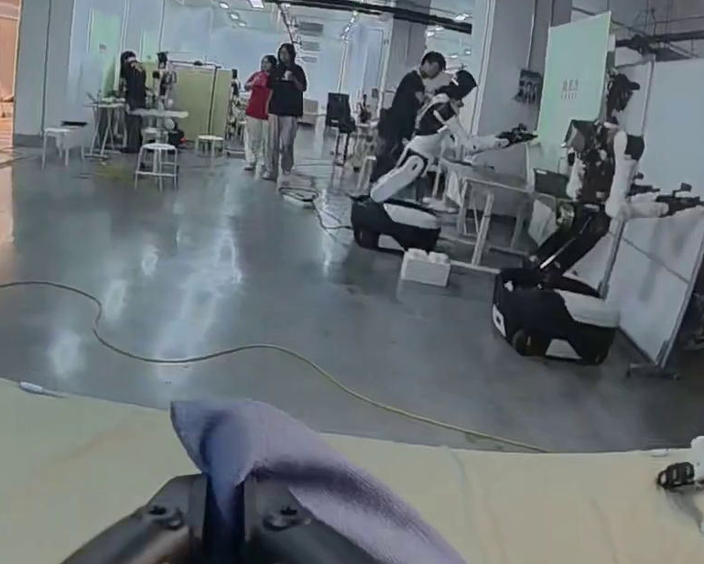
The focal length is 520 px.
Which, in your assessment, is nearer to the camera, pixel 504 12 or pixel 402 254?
pixel 402 254

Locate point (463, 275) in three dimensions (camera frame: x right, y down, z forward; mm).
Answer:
(856, -48, 3940)

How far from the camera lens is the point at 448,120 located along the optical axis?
12.475ft

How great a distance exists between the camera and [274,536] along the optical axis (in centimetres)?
8.0

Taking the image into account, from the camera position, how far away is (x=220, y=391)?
6.187 ft

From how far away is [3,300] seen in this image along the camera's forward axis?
82.54 inches

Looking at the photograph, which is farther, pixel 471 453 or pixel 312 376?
pixel 312 376

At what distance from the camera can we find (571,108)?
12.196 feet

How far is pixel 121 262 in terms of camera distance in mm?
2901

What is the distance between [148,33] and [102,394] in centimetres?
661.1

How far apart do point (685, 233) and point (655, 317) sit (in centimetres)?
52.3

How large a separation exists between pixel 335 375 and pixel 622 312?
2156mm

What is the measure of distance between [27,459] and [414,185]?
397.9cm

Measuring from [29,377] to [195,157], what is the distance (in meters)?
5.168

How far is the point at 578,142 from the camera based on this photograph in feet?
8.567

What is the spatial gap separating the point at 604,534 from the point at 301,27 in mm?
6754

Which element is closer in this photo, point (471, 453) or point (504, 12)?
point (471, 453)

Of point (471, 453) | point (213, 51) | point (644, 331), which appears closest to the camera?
point (471, 453)

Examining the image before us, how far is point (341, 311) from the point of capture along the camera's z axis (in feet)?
9.369

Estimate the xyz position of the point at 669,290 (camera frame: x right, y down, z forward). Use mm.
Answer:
(1878, 64, 2738)

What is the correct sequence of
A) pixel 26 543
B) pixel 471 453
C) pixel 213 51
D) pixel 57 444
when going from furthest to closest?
pixel 213 51 > pixel 471 453 > pixel 57 444 > pixel 26 543

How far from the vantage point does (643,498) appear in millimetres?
949

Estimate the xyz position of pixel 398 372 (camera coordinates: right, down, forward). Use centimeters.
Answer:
(21.7, 40.4, 233.2)
